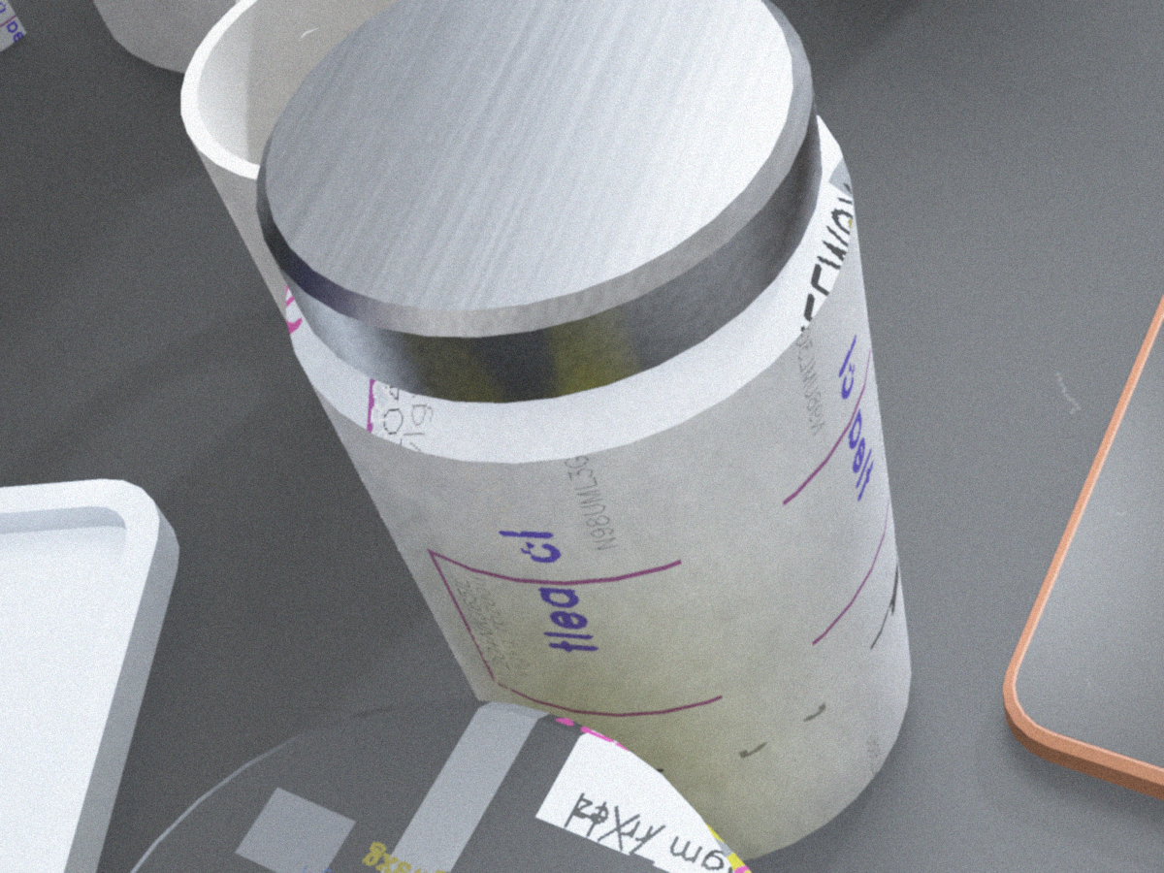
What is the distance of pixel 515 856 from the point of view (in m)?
0.175

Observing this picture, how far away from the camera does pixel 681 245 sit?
0.565 feet

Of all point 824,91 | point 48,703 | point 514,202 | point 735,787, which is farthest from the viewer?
point 824,91

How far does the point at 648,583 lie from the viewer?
20.3 centimetres

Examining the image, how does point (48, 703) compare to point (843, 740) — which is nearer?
point (843, 740)

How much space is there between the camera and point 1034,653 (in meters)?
0.274

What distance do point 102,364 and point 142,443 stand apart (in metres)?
0.030

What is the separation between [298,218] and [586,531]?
0.049m

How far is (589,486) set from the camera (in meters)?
0.188

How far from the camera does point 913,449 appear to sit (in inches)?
12.42

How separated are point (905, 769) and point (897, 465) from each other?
0.064 m

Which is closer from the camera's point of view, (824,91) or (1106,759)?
(1106,759)

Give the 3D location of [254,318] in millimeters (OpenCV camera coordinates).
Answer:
(-76, -27, 380)

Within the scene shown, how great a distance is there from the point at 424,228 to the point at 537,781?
62mm

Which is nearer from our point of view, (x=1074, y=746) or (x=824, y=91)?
(x=1074, y=746)

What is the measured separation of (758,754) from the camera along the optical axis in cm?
24.0

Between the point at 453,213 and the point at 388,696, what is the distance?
14.5cm

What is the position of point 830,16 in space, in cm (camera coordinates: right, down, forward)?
(6.1, -10.3, 40.3)

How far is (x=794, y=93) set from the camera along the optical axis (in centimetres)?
18.4

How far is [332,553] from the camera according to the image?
0.331 meters

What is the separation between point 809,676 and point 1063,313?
5.06 inches

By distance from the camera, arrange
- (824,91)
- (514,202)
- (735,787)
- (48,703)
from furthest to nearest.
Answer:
(824,91)
(48,703)
(735,787)
(514,202)

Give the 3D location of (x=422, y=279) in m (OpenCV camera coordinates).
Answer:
(-0.017, -0.017, 0.177)
